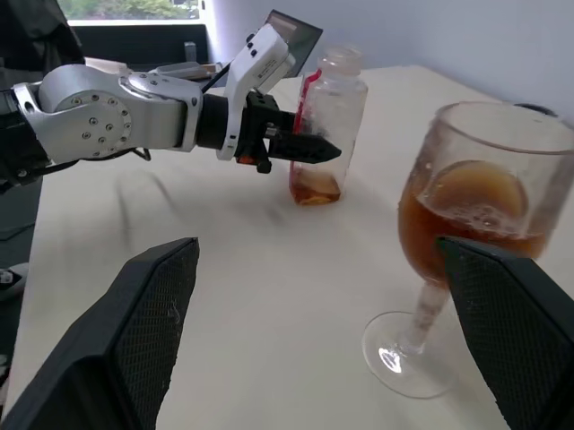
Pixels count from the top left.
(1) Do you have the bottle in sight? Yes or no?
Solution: Yes.
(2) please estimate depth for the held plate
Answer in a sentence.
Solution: I'd need a view that shows the held plate, and this one doesn't.
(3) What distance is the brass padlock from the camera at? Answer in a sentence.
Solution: No brass padlock in view, so I can't say.
